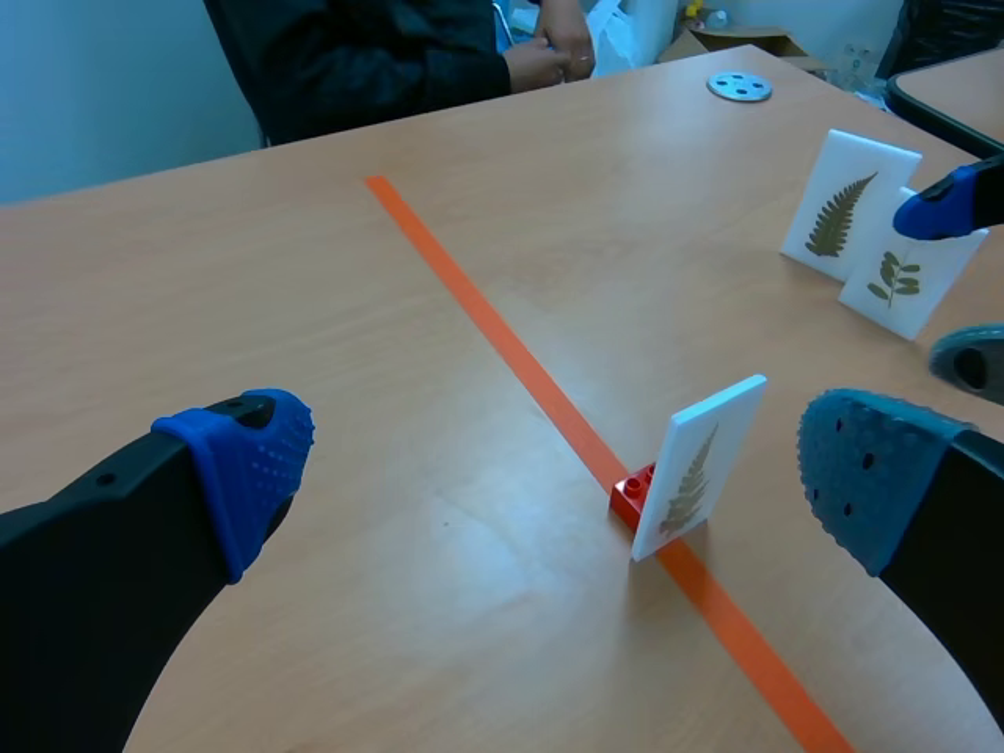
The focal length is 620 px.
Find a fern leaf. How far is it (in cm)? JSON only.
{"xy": [827, 239], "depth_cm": 48.7}
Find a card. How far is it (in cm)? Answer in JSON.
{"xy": [706, 435], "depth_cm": 27.8}
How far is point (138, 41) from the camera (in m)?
0.857
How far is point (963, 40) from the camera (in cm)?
172.6
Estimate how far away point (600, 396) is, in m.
0.405
